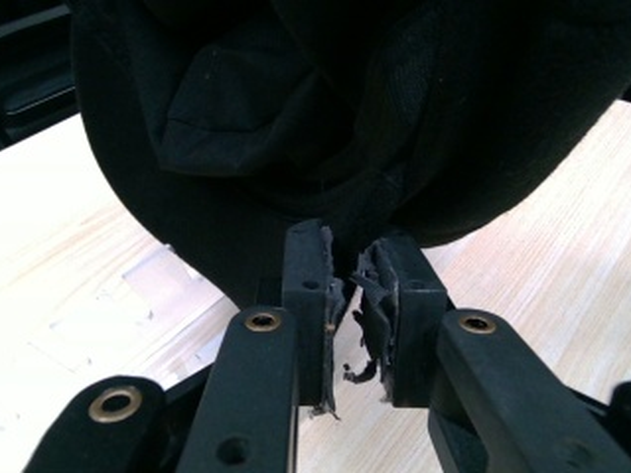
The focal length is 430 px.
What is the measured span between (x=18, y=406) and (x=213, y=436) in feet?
0.817

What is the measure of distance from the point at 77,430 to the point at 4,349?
0.918ft

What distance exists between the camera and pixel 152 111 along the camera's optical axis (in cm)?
16.6

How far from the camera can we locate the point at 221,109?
160 mm

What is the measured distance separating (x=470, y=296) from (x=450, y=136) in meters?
0.207

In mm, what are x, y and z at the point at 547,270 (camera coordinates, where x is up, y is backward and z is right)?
(-23, -286, 154)

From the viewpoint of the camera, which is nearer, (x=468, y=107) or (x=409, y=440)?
(x=468, y=107)

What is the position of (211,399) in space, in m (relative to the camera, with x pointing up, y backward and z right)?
(-0.021, -0.055, -0.013)

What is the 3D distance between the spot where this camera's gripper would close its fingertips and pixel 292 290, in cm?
3.6

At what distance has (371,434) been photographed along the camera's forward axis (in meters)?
0.224

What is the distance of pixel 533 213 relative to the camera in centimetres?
32.1

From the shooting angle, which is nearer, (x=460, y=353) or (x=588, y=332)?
(x=460, y=353)

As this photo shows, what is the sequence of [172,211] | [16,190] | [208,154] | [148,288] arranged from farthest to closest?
[16,190], [148,288], [172,211], [208,154]

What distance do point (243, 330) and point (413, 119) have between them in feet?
0.196

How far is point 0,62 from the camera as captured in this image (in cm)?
96.1

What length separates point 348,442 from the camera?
22.2 cm

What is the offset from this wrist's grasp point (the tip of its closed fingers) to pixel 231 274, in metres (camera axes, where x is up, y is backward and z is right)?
(-0.011, -0.094, -0.049)

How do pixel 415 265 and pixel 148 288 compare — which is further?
pixel 148 288

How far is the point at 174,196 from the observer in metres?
0.198

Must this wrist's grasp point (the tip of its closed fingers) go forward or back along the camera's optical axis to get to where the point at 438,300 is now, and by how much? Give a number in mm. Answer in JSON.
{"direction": "back", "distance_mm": 35}

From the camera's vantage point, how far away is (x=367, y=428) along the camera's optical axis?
226 mm

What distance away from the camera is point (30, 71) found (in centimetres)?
101.3

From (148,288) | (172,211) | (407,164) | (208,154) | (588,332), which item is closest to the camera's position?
(407,164)

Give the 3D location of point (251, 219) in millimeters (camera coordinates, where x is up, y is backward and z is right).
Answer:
(7, -185, -28)

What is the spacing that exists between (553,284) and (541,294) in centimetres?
1.2

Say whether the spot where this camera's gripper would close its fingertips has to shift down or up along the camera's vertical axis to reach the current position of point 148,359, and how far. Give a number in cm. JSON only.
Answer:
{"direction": "down", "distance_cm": 6.6}

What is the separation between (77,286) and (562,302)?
0.325m
